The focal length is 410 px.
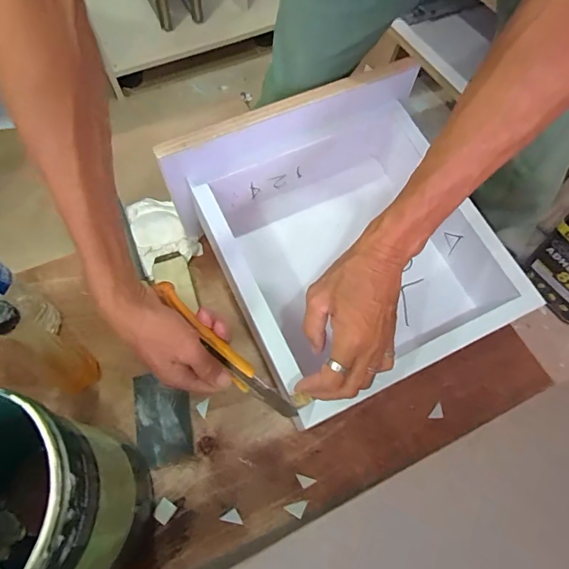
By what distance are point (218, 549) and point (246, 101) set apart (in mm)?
1305

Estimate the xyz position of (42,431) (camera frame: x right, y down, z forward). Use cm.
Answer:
(-17.6, 10.7, 30.2)

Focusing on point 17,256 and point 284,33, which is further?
point 17,256

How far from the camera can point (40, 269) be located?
0.63 m

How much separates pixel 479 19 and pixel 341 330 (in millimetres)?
941

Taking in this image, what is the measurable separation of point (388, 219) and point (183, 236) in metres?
0.40

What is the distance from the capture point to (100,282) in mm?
336

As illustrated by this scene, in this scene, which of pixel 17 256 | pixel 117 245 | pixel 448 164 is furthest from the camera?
pixel 17 256

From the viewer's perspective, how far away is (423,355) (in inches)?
17.55

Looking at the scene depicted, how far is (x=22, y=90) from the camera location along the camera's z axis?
29.1 centimetres

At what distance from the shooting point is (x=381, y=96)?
559 mm

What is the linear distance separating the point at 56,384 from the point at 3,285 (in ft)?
0.49

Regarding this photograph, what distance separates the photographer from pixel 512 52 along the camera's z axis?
0.920 feet

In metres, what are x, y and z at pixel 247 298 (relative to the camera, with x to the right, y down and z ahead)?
(-0.040, 0.015, 0.457)

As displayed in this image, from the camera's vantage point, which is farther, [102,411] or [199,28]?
[199,28]

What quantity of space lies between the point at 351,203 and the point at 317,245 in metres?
0.09

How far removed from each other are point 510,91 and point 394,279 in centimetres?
16.1

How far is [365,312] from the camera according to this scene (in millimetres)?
345

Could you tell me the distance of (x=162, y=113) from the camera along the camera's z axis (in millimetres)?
1367

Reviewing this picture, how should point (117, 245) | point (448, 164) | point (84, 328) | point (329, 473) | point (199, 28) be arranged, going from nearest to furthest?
1. point (448, 164)
2. point (117, 245)
3. point (329, 473)
4. point (84, 328)
5. point (199, 28)

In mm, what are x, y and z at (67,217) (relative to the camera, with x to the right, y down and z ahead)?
(-172, -53, 328)

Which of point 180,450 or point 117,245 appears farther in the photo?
point 180,450

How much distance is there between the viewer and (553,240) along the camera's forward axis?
0.90m
